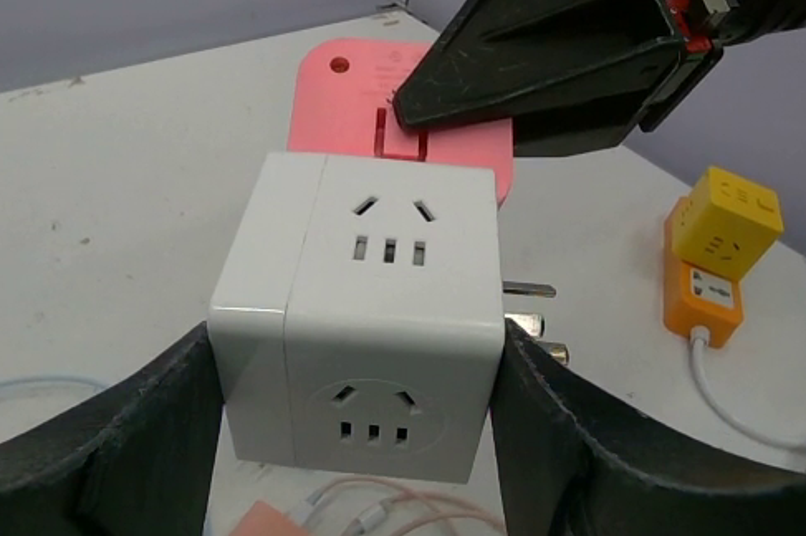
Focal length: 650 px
With y measured downward from the top of the image, whose center has the lower y number, the pink plug or the socket? Format: JSON

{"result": "the pink plug"}

Which of the pink plug or the socket could a straight wire from the camera reach only using the longer length? Format: JSON

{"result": "the pink plug"}

